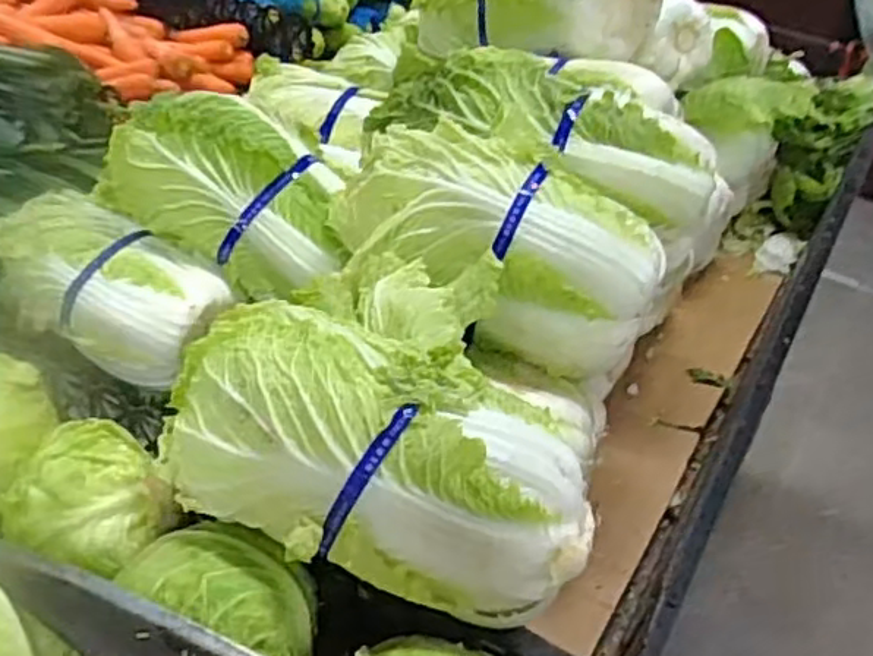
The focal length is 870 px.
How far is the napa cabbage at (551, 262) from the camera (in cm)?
74.0
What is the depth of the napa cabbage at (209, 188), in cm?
83.3
